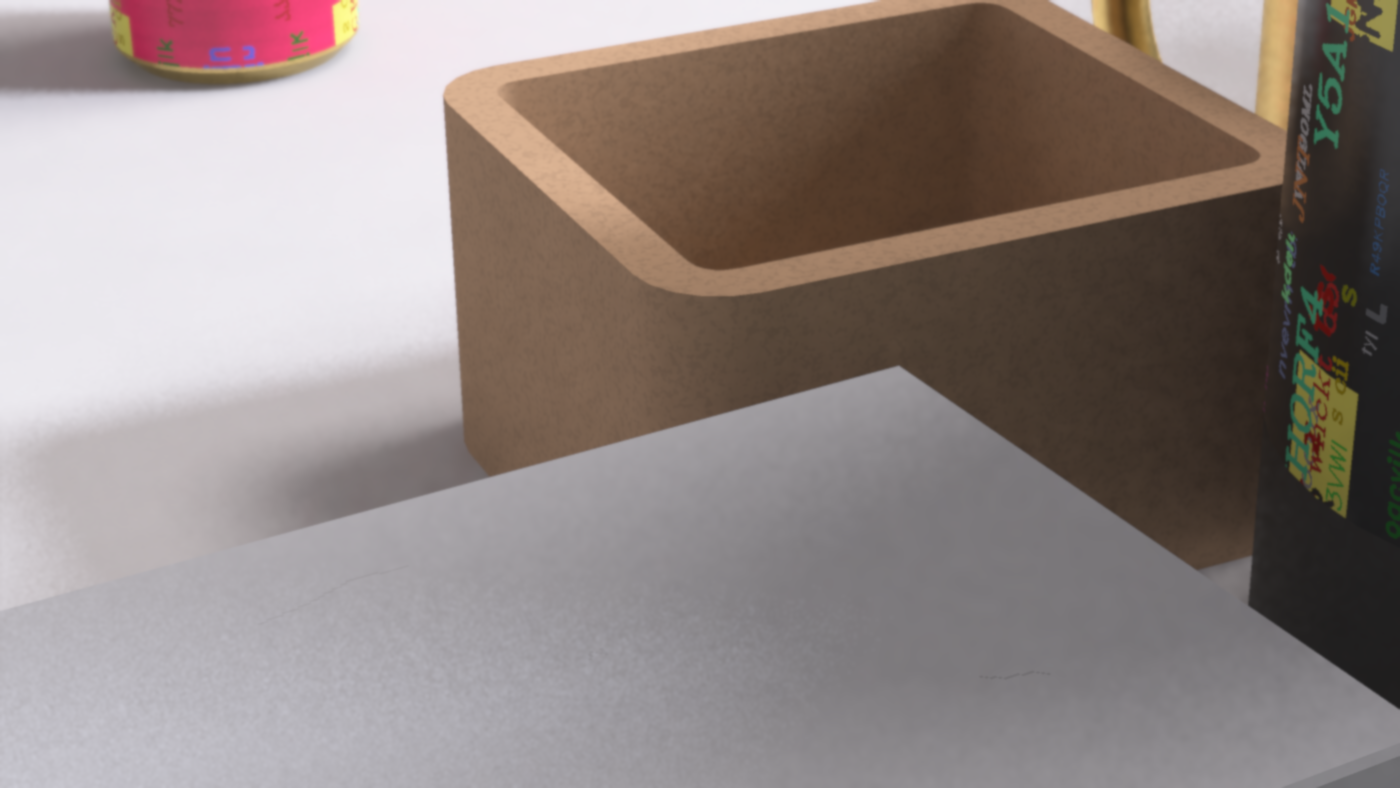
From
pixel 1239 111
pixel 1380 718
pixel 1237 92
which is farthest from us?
pixel 1237 92

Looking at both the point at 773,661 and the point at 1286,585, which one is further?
the point at 1286,585

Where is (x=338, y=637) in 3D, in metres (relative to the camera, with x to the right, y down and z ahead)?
(-0.037, 0.025, 0.283)

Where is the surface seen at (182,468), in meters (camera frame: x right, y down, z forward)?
(-0.080, 0.012, 0.429)

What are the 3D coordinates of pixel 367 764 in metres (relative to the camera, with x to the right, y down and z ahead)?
(-0.032, 0.035, 0.263)

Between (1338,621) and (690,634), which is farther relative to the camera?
(1338,621)

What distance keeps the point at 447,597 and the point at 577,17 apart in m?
0.344

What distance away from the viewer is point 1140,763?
26.1cm

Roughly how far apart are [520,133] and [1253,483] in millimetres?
116

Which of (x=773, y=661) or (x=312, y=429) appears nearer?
(x=773, y=661)

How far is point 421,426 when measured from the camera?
0.441m

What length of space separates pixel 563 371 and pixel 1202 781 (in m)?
0.147

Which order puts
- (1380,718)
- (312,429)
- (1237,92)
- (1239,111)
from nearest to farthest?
(1380,718) → (1239,111) → (312,429) → (1237,92)

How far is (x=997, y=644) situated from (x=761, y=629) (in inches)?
0.95

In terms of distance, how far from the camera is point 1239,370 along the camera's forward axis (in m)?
0.384

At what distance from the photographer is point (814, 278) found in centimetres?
34.8

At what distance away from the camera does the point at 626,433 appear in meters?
0.365

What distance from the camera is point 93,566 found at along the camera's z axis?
0.403 metres

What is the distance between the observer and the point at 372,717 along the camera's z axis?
0.885ft

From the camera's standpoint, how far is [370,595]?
0.291 meters

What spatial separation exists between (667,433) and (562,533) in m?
0.026

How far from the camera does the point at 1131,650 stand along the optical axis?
278 mm

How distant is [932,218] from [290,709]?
0.210 m
